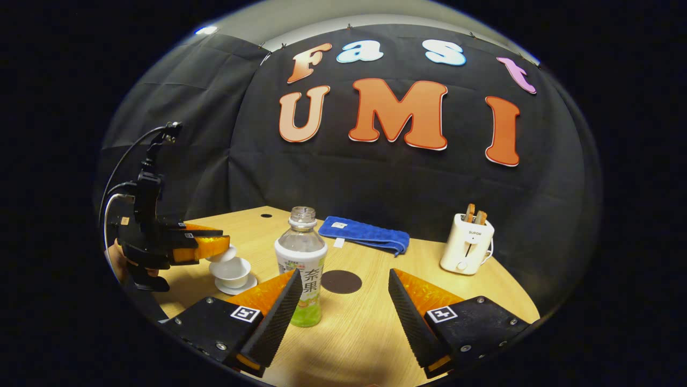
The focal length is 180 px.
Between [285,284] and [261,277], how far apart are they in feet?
0.798

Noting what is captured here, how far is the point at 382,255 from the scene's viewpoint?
0.465m

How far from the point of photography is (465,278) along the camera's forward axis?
0.321m

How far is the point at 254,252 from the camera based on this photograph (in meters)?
0.379

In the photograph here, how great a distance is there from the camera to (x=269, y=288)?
0.104 metres

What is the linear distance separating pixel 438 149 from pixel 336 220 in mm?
471

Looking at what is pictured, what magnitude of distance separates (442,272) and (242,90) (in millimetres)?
1453

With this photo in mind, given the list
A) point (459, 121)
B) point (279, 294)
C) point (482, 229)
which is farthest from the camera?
point (459, 121)

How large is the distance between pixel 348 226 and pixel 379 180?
0.215 meters

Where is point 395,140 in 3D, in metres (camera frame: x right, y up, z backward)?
(0.170, 0.221, -0.532)

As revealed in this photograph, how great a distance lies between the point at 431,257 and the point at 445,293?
0.430 metres

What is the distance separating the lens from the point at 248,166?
0.819 meters

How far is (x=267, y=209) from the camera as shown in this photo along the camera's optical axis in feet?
2.580

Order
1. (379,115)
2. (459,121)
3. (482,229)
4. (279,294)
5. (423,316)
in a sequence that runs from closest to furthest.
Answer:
(423,316) → (279,294) → (482,229) → (459,121) → (379,115)

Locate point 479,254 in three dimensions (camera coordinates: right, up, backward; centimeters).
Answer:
(33.1, -15.8, -30.8)

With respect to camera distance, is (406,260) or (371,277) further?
(406,260)

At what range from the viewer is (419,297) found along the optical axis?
0.089 meters

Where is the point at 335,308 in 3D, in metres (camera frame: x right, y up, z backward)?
(-0.016, -0.215, -0.241)

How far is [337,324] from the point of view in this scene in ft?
0.659

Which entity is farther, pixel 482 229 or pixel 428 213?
pixel 428 213

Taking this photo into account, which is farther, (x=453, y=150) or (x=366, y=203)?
(x=366, y=203)

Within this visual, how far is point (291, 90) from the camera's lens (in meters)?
0.667

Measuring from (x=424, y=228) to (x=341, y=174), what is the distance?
38.1cm
